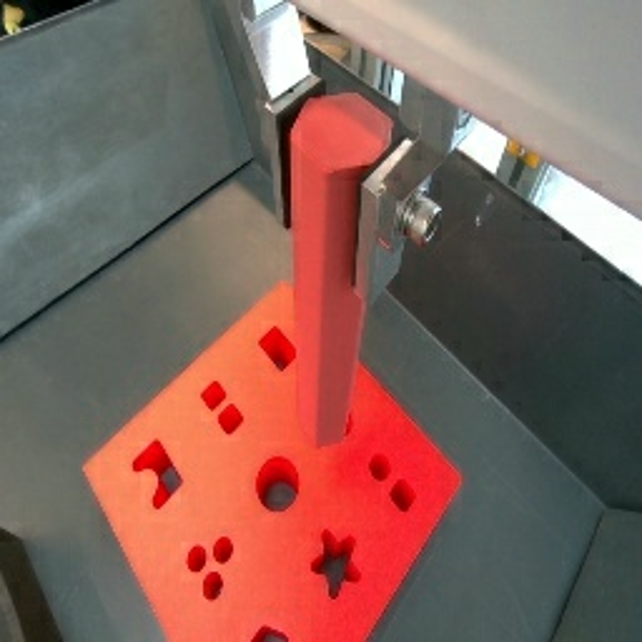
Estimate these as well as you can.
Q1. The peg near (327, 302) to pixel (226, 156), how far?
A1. 46.0 centimeters

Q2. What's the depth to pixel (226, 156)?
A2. 55.5 centimeters

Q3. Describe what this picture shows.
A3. A metal gripper holds a long red peg with flat sides above a red board with holes of various shapes, inside a grey bin.

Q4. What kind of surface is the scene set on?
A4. A grey, flat-bottomed bin or tray

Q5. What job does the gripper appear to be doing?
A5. It seems to be inserting a peg into a matching hole in a board.

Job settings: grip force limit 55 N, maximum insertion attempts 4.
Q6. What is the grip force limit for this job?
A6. The grip force limit is 55 N.

